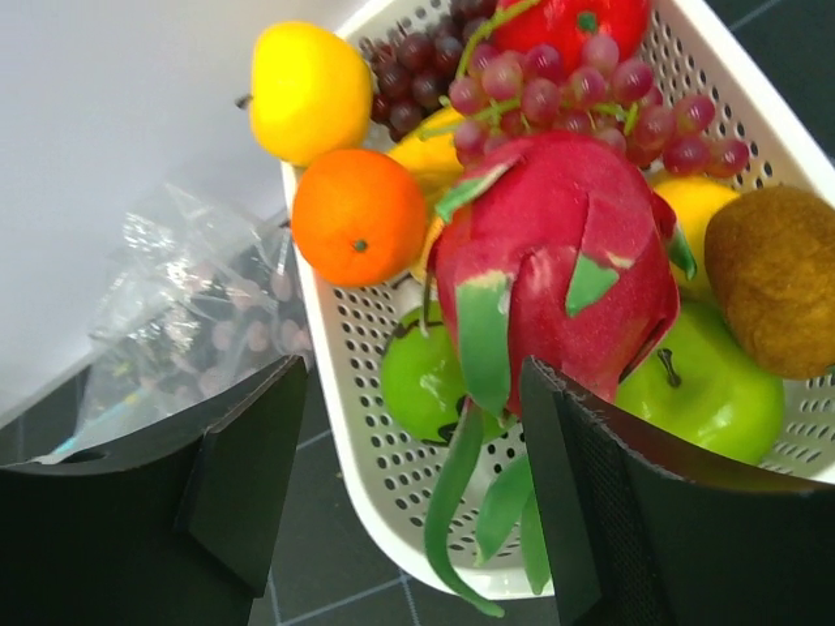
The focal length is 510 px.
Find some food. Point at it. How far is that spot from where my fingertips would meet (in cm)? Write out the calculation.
Where the fingertips would meet: at (409, 374), depth ~ 14.9 cm
Food: at (770, 244), depth ~ 16.4 cm
Ahead = object depth - fingertip depth = 16.4 - 14.9 = 1.5 cm
Right of the fingertips ~ 11.7 cm
Down from the fingertips ~ -4.0 cm
Distance = sqrt(ahead**2 + right**2 + down**2) = sqrt(1.5**2 + 11.7**2 + (-4.0)**2) = 12.5 cm
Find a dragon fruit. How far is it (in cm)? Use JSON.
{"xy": [549, 261], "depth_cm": 16.5}
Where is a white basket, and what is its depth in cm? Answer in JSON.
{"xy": [389, 470], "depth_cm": 26.3}
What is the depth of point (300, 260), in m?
0.301
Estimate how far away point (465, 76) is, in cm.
25.1
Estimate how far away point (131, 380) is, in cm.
42.2
